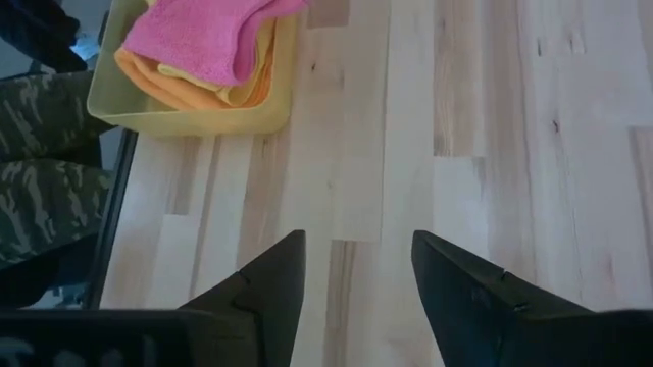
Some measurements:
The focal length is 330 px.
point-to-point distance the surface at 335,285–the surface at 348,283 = 1.2 cm.
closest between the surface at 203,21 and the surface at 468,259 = The surface at 468,259.
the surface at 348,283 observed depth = 28.4 cm.
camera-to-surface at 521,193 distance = 27.5 cm.
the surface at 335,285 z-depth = 28.6 cm.
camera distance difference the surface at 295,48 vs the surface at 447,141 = 5.4 cm.
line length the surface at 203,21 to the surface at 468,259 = 29.0 cm.
